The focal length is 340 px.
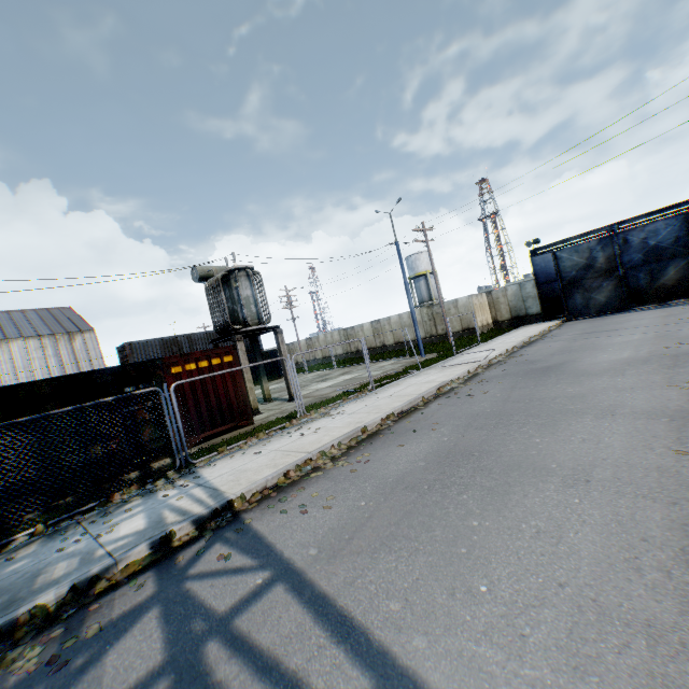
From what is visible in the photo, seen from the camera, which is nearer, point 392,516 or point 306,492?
point 392,516

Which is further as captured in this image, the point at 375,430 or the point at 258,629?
the point at 375,430

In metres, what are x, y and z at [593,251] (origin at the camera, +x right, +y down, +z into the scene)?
(18.80, -7.02, 25.98)

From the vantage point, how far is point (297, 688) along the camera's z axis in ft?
8.41

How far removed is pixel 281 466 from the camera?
711cm

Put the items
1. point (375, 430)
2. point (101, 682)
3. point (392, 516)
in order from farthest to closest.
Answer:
point (375, 430) → point (392, 516) → point (101, 682)

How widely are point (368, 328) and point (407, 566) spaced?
111 feet

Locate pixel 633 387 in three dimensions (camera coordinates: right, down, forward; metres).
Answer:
(6.38, 0.94, 7.60)

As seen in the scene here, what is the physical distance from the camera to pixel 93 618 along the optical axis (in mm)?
3936

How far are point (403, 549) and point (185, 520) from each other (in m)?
3.66

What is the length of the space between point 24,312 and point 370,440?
6260 centimetres

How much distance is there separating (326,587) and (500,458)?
348 cm

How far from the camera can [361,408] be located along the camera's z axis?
11.0 meters

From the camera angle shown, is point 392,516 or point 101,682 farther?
point 392,516

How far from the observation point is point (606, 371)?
9.35m

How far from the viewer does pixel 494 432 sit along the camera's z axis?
682cm

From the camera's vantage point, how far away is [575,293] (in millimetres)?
27188

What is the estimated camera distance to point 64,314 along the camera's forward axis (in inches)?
1994

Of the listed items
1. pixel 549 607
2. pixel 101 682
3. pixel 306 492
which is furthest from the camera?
pixel 306 492

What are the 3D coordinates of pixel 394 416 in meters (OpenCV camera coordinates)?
(1.41, 2.01, 9.70)

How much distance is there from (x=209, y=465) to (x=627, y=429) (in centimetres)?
836

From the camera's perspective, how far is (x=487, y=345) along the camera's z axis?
21062mm

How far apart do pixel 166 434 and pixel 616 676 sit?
10925 millimetres
